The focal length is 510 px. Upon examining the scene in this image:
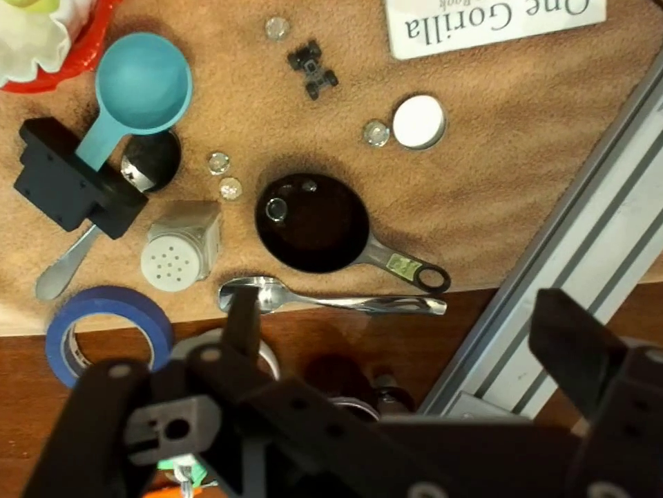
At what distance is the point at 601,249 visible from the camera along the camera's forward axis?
0.432 metres

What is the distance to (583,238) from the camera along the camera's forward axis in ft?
1.406

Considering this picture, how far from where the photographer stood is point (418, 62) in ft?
1.328

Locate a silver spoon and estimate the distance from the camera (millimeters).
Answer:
(363, 303), 470 millimeters

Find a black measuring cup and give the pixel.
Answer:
(311, 220)

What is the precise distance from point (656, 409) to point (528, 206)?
1.252 ft

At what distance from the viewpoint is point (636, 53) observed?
41.8 centimetres

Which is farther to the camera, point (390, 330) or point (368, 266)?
point (390, 330)

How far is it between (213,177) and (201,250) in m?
0.104

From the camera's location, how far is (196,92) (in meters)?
0.400

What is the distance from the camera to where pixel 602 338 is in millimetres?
130

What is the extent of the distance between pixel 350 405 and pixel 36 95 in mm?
353

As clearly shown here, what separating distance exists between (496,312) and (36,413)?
1.506 ft

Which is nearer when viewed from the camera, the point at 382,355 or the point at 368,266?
the point at 368,266

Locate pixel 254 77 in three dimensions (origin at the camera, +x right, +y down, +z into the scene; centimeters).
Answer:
(-6.2, -13.6, 40.1)

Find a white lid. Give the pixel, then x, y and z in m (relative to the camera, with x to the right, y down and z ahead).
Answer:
[170,263], at (-0.109, 0.010, 0.337)

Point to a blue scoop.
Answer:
(145, 84)

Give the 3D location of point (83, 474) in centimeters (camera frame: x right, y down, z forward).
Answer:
(-3.9, 3.6, 7.8)

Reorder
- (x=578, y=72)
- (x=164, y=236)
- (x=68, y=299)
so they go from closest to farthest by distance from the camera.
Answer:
(x=164, y=236)
(x=578, y=72)
(x=68, y=299)

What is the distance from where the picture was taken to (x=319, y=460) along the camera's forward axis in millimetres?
78

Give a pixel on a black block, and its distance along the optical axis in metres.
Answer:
[72,182], 0.363 metres

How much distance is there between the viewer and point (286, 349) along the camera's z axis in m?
0.489
